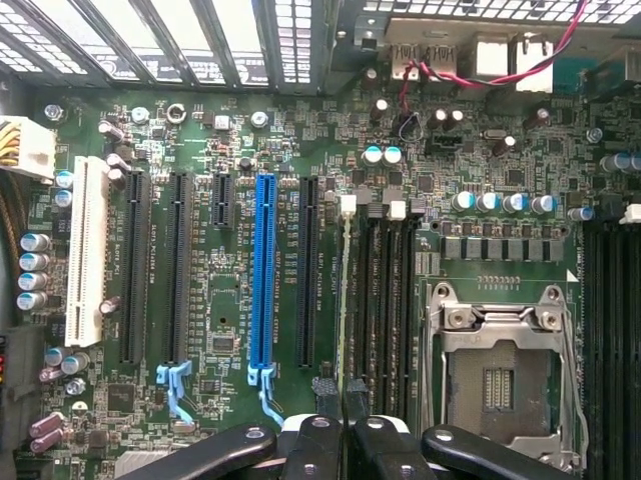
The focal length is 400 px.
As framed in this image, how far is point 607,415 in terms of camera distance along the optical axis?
0.632 feet

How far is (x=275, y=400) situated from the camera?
0.624ft

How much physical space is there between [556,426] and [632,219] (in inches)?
4.18

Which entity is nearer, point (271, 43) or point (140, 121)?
point (271, 43)

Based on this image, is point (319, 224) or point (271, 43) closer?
point (271, 43)

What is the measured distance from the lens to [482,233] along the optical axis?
0.197m

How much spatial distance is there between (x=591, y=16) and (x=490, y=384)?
0.168 m

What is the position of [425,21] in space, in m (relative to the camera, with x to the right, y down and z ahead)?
(0.044, -0.094, 0.164)

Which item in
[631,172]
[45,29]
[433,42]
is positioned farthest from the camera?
[631,172]

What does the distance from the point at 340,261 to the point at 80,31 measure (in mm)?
142

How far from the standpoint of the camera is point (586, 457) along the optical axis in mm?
191

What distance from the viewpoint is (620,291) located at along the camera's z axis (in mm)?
196

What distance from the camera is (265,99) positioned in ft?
0.644

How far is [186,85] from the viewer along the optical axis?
0.623 ft

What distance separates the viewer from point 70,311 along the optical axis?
0.174 meters

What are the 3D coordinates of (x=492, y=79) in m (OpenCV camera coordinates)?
(0.077, -0.074, 0.174)

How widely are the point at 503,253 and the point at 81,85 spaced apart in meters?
0.222

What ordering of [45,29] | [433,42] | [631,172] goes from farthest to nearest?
[631,172] → [433,42] → [45,29]

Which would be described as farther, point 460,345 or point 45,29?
point 460,345

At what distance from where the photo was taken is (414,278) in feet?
0.633

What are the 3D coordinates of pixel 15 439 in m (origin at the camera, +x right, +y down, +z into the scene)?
(-0.132, 0.085, 0.169)

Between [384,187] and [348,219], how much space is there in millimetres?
31

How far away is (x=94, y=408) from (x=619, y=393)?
0.840 feet
